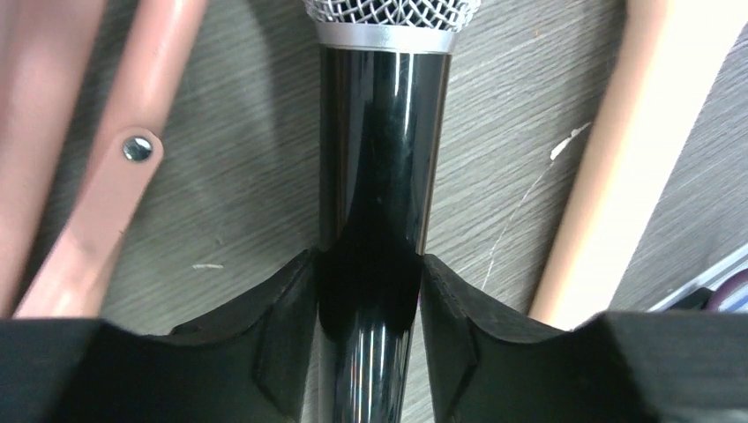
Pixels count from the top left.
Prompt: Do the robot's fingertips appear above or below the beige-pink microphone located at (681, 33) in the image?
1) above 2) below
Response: 2

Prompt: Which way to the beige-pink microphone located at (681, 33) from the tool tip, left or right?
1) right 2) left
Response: 1

